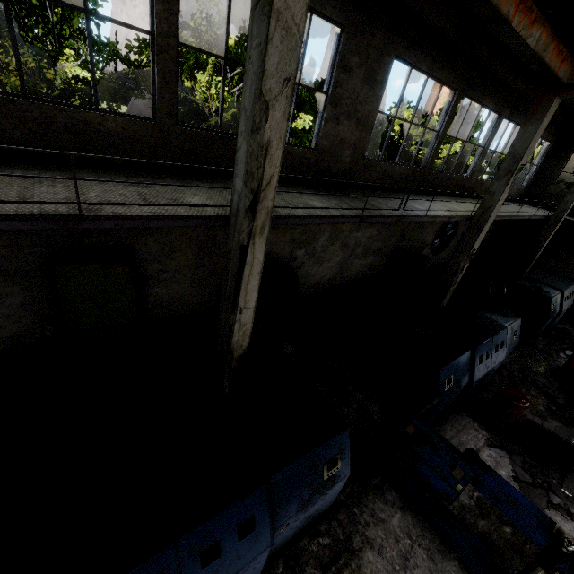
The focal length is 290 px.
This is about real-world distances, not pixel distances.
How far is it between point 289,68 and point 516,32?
5.34 meters

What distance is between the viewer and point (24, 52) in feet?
27.6

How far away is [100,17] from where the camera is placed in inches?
174

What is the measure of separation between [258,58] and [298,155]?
4.39 meters

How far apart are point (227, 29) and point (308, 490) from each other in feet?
25.8

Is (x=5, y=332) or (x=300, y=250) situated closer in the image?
(x=5, y=332)

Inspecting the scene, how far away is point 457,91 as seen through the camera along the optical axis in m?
9.92

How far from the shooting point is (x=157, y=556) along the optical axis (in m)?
2.65

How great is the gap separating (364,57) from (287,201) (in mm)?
4561

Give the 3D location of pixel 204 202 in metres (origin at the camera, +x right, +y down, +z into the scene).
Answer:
(-1.39, -1.42, 4.80)

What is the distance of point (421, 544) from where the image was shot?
185 inches

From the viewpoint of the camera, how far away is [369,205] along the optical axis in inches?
294

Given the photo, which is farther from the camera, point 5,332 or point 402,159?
point 402,159

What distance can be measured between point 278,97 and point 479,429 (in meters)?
8.34

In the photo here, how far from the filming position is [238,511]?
124 inches

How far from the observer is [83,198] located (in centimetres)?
385

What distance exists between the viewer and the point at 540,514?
153 inches

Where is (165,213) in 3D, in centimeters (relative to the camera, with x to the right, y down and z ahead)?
(-169, -103, 400)

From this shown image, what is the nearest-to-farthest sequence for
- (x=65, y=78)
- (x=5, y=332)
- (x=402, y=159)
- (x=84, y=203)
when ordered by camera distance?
(x=84, y=203), (x=5, y=332), (x=65, y=78), (x=402, y=159)

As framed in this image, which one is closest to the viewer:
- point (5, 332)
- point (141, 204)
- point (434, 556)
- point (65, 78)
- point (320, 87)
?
point (141, 204)

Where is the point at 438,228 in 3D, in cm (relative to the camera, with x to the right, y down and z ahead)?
(747, -291, 1420)

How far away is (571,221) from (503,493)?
18.1m

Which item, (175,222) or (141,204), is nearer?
(141,204)
